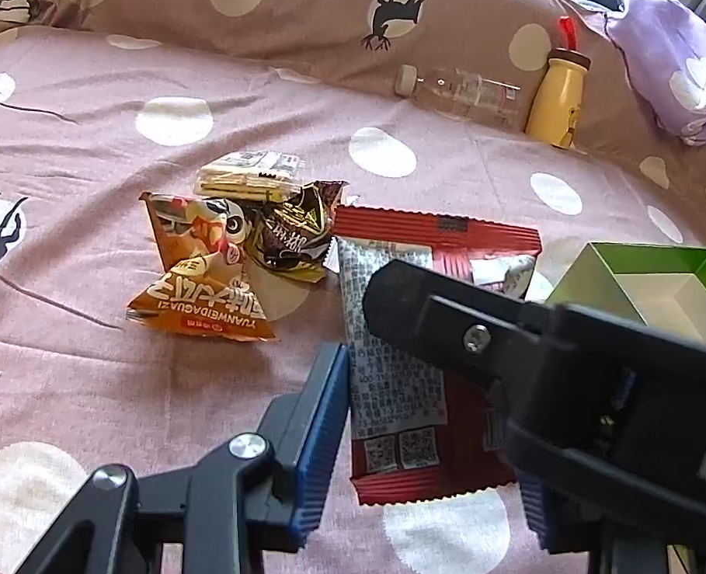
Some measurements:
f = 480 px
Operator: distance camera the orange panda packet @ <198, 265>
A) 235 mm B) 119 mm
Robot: A
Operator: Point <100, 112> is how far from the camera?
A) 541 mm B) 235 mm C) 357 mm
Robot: C
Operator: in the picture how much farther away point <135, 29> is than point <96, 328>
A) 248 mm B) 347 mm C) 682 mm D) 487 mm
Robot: A
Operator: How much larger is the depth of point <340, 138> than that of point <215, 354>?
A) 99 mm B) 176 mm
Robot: B
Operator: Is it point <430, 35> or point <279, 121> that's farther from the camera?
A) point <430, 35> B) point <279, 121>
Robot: A
